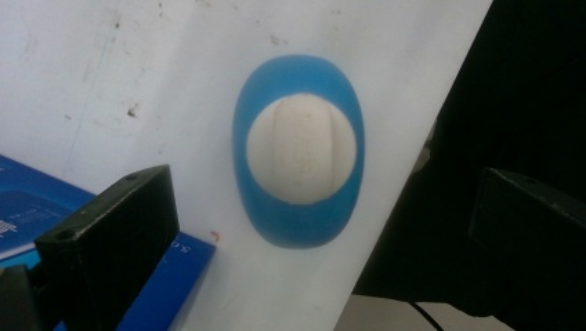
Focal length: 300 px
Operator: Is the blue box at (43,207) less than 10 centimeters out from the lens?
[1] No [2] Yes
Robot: [1]
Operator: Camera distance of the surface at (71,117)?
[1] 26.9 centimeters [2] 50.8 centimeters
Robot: [1]
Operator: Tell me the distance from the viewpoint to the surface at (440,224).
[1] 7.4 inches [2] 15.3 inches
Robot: [2]
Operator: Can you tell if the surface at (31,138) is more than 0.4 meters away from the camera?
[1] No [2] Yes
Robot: [1]
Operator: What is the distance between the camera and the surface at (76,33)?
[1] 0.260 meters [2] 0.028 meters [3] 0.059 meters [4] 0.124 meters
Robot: [1]
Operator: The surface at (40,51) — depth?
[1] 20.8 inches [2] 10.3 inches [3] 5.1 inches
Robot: [2]
